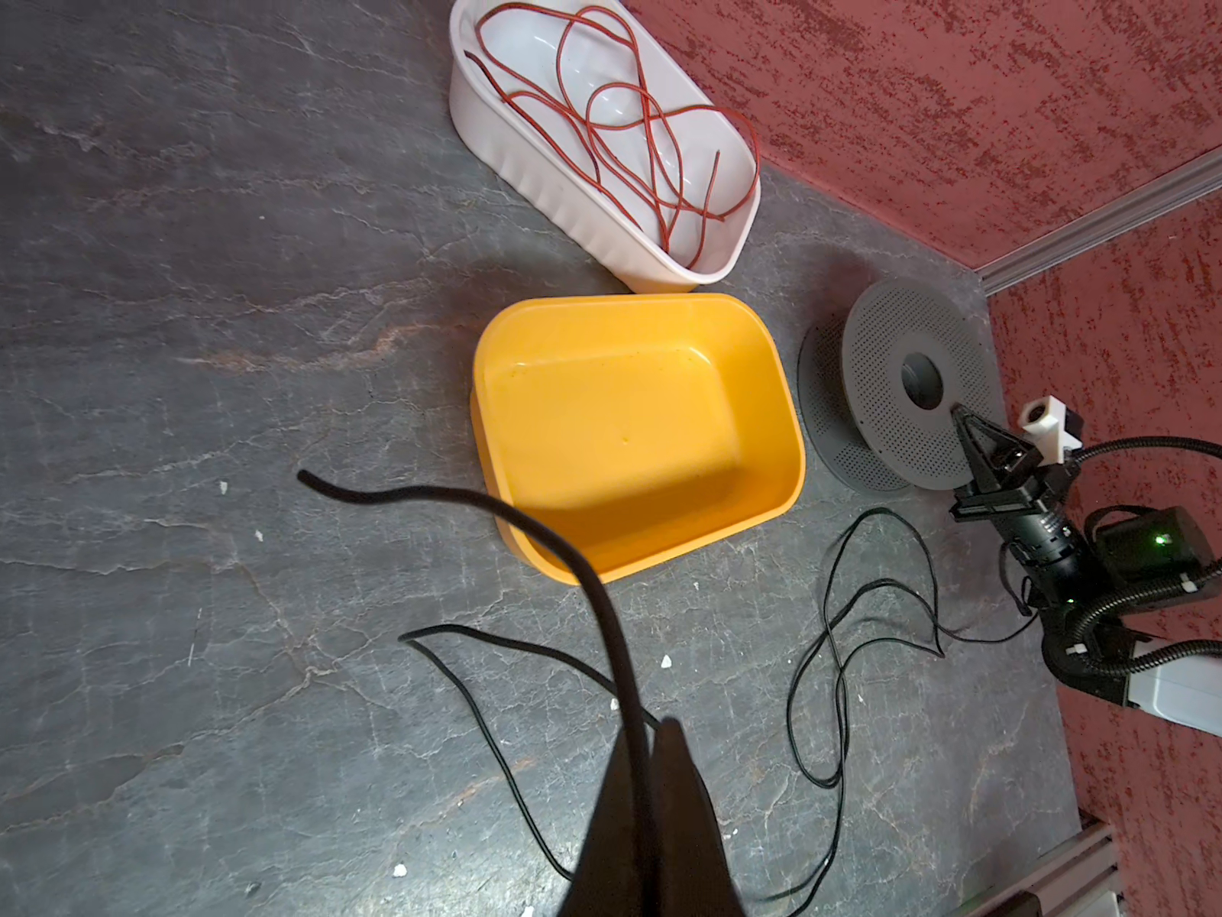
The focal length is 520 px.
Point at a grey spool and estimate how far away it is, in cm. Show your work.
Position in the image: (834, 434)
Edge pixels: (808, 331), (871, 495)
Size in pixels = √((871 − 808)² + (495 − 331)²) = 176 px
Physical size ≈ 17.5 cm
Distance = focal length × physical size ÷ size in pixels = 520 × 17.5 ÷ 176 = 51.7 cm
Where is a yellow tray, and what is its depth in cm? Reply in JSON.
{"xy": [631, 399], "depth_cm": 40.8}
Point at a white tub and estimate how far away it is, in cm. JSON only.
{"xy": [524, 36], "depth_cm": 39.4}
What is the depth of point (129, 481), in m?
0.251
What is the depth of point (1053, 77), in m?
0.508
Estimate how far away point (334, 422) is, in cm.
30.1
